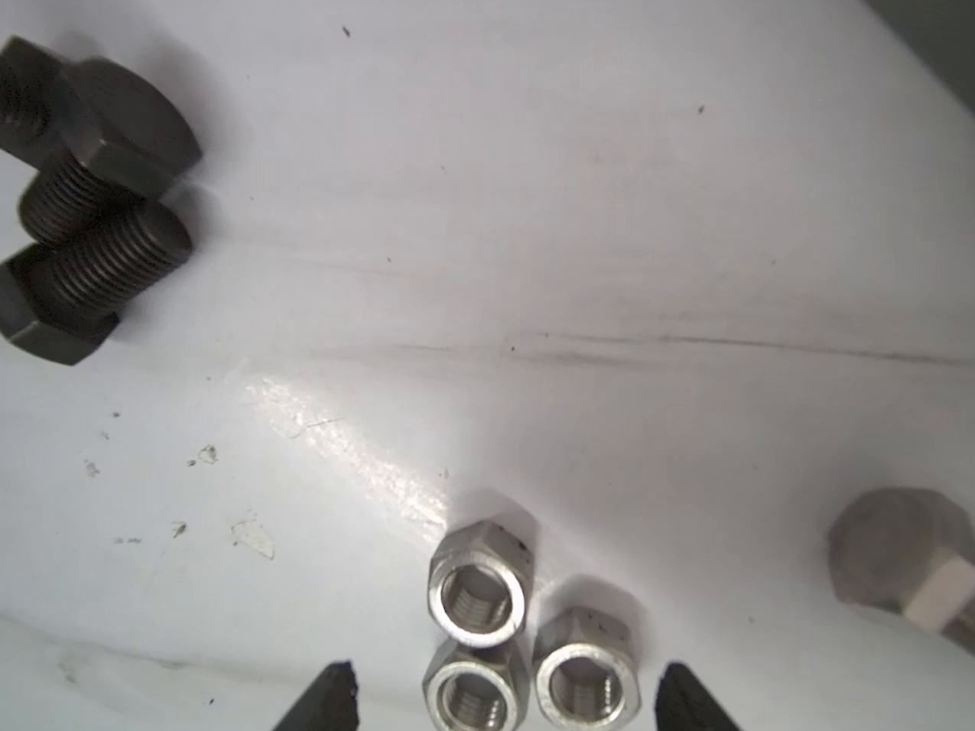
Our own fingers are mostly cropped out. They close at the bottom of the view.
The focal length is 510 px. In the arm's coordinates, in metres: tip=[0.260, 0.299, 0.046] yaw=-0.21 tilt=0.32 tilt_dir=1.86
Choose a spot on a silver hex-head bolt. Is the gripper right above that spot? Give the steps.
Silver hex-head bolt: pixel (962, 593)
Spot straight below the gripper: (525, 629)
Gap right in the image: about 0.078 m
Gap up in the image: about 0.023 m
Image right, in the arm's axes = (cos(yaw), sin(yaw)) = (cos(-0.21), sin(-0.21)) = (0.978, -0.208)
Image up, in the arm's axes = (-sin(yaw), cos(yaw)) = (0.208, 0.978)
Move = gap right * image right + gap up * image up = 0.078 * (0.978, -0.208) + 0.023 * (0.208, 0.978) = (0.081, 0.006) m
Goal = tip + move = (0.260, 0.299) + (0.081, 0.006) = (0.341, 0.305) m
Distance to move = sqrt(0.081^2 + 0.006^2) = 0.081 m
Lined up (within 0.02 m)? 0.081 >= 0.02, so no
